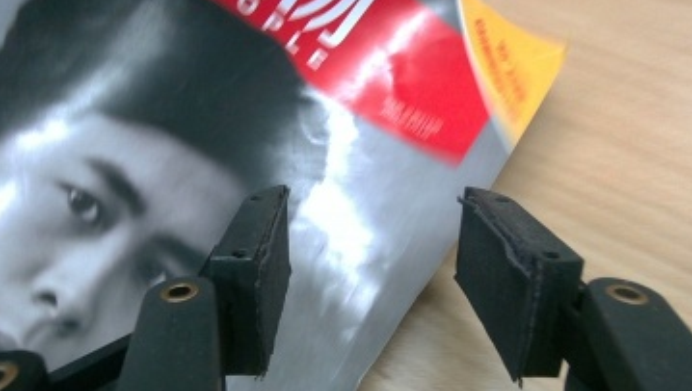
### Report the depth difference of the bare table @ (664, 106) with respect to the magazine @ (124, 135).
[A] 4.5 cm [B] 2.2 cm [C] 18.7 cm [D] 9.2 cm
B

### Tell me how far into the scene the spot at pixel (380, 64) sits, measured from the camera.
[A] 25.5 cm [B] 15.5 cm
B

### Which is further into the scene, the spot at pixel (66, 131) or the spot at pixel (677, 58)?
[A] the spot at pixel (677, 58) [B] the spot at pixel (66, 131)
A

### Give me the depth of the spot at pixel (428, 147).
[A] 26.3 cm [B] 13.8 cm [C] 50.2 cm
B

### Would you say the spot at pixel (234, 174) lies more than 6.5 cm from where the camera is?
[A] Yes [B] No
A

